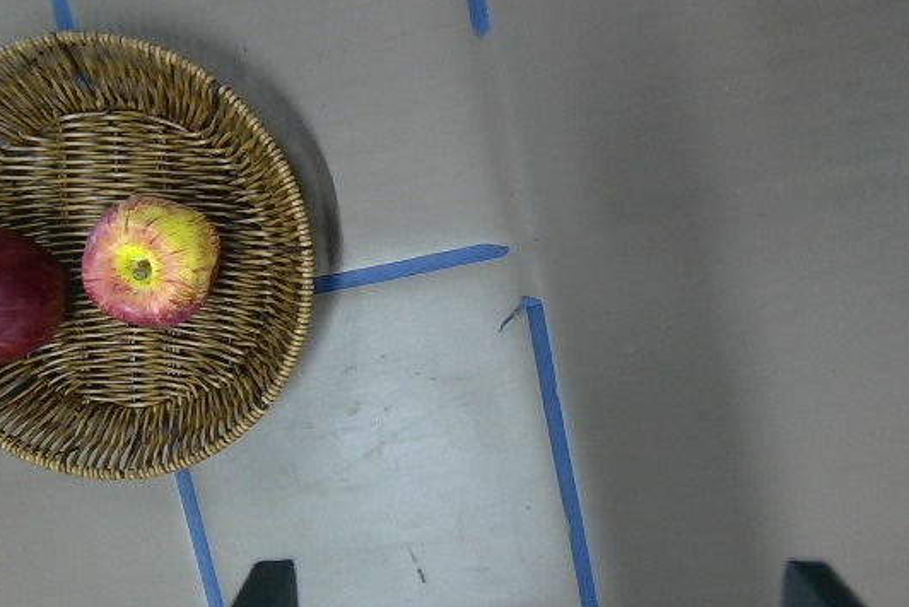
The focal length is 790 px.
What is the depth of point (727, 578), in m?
0.48
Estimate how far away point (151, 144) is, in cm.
45.6
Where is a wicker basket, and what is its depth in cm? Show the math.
Pixel: (64, 125)
Edges: (110, 36), (110, 477)
Span in the image = 477 - 36 = 441 px
Actual span ≈ 24.6 cm
Distance = focal length * actual span / span in the image = 790 * 24.6 / 441 = 44.1 cm
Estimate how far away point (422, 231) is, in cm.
46.1
